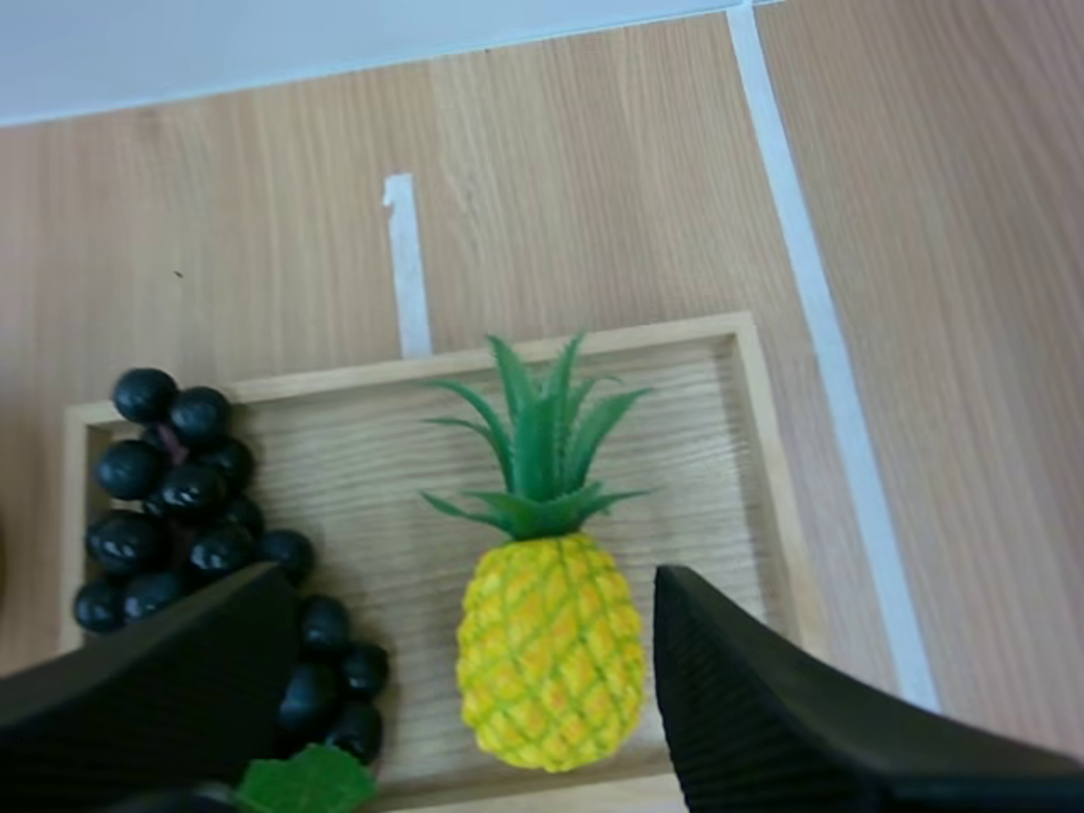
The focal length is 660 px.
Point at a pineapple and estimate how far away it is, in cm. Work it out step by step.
Pixel: (551, 651)
Edges: (532, 768), (534, 380)
Size in pixels = sqrt((534 - 532)^2 + (768 - 380)^2) = 388 px
Real size ≈ 11.2 cm
Depth = focal length * real size / size in pixels = 660 * 11.2 / 388 = 19.1 cm
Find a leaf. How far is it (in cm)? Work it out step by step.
Pixel: (593, 431)
Edges: (564, 477), (624, 393)
Size in pixels = sqrt((624 - 564)^2 + (477 - 393)^2) = 103 px
Real size ≈ 3.2 cm
Depth = focal length * real size / size in pixels = 660 * 3.2 / 103 = 20.5 cm
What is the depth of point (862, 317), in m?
0.265
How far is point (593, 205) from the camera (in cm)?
28.2
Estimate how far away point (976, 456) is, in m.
0.251
